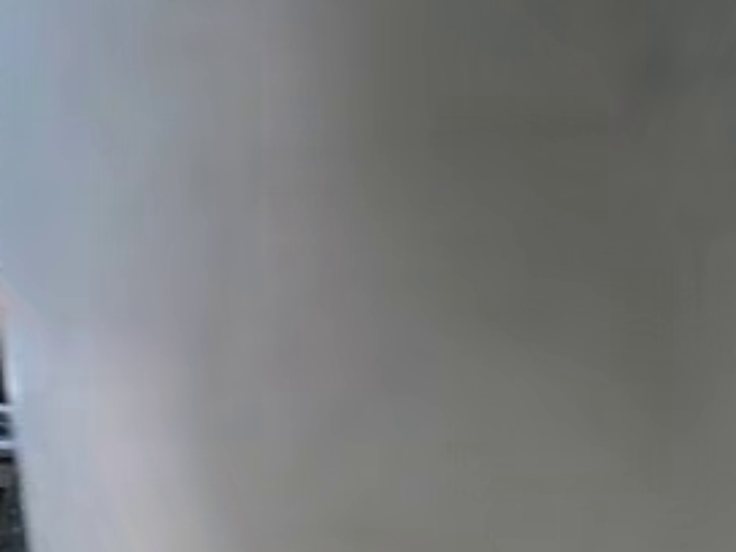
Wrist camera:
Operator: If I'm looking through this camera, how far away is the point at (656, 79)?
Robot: 4.1 centimeters
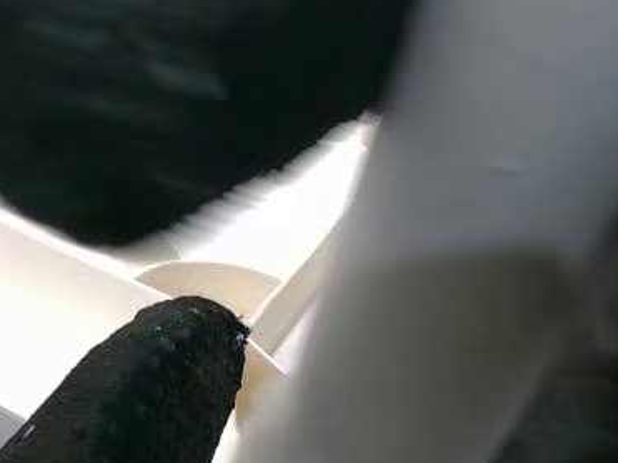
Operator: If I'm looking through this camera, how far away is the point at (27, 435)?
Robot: 6.7 centimeters
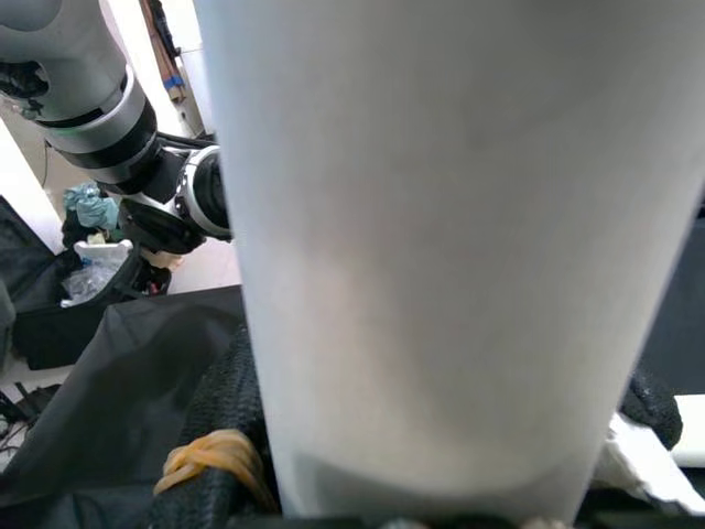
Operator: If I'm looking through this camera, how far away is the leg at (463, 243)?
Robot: 4.3 centimeters
